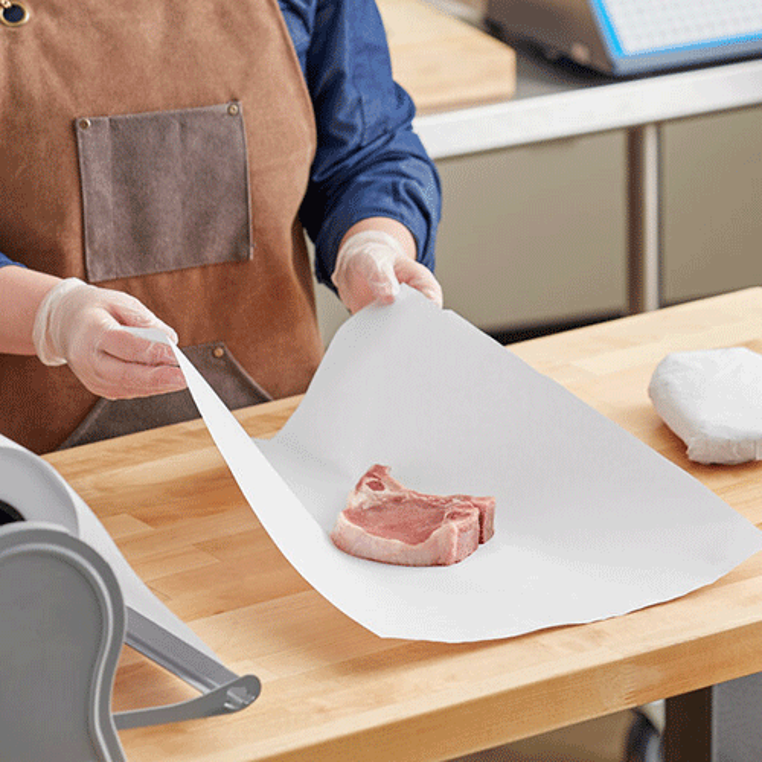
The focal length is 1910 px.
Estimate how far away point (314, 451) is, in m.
1.817
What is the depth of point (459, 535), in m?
1.589
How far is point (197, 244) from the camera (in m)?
2.133
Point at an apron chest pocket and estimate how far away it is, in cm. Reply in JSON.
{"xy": [163, 191], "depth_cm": 211.2}
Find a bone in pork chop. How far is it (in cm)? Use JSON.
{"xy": [410, 523], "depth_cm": 163.7}
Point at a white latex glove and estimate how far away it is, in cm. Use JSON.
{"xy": [104, 342], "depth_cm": 168.5}
